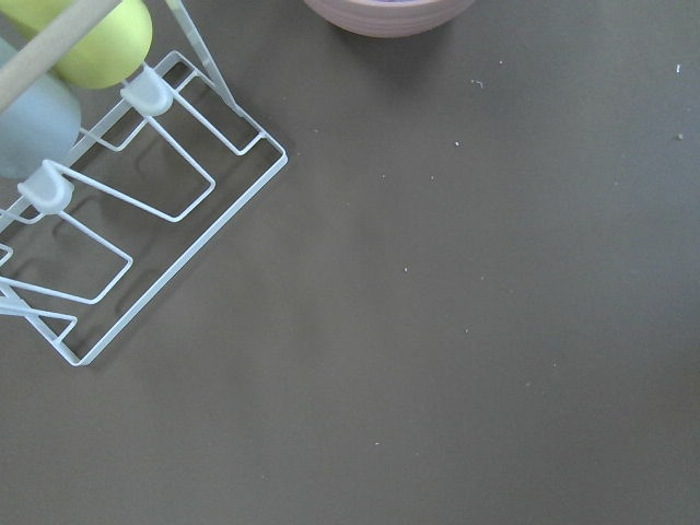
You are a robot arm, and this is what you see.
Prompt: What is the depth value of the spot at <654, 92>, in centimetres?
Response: About 41.5 cm.

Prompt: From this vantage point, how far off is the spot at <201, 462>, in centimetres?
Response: Somewhere near 37.7 cm.

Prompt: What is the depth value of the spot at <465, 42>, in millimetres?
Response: Approximately 424 mm.

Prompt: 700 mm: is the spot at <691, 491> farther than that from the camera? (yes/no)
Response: No

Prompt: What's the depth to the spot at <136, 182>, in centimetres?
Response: Estimated at 41.0 cm.

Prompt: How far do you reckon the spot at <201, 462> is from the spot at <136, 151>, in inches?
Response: Straight line: 9.8 in.

